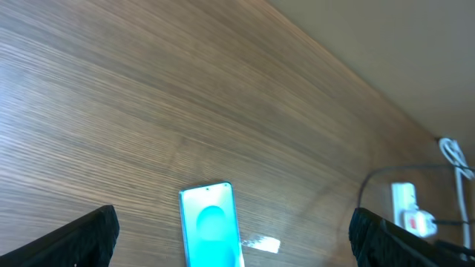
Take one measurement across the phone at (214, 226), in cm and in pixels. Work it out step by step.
True span: about 7.0 cm
Edges: (182, 231), (237, 223)
Span in the image = sqrt((237 - 182)^2 + (231 - 223)^2) = 56 px
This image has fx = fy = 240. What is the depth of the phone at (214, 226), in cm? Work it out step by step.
Distance from the camera = focal length * true span / span in the image = 240 * 7.0 / 56 = 30.0 cm
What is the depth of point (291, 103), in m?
0.407
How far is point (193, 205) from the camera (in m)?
0.286
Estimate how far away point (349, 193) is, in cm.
44.5
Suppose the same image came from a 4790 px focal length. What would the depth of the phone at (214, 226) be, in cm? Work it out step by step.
Distance from the camera = focal length * true span / span in the image = 4790 * 7.0 / 56 = 598.8 cm
